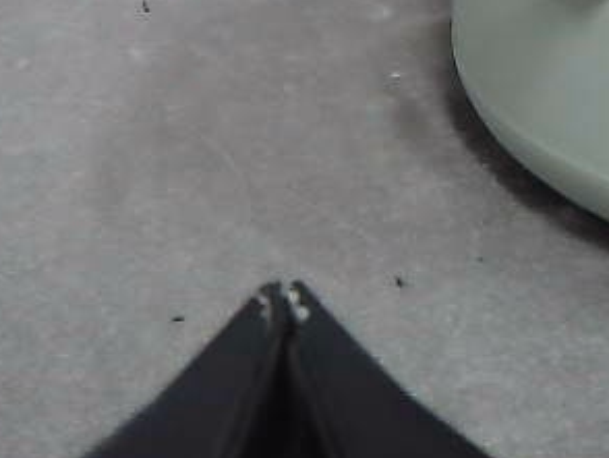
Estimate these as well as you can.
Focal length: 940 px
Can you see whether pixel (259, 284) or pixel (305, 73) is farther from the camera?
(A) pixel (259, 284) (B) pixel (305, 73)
(B)
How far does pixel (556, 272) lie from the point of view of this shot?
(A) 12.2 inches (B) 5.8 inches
(A)
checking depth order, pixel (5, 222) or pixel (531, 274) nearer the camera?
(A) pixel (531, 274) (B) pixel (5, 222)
(A)
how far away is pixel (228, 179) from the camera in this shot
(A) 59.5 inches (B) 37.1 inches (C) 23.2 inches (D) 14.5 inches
(D)
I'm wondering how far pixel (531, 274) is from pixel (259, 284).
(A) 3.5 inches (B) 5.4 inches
(A)
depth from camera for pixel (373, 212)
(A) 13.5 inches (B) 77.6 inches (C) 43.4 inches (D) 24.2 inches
(A)
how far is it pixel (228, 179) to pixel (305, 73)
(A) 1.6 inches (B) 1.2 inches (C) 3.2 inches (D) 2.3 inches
(C)
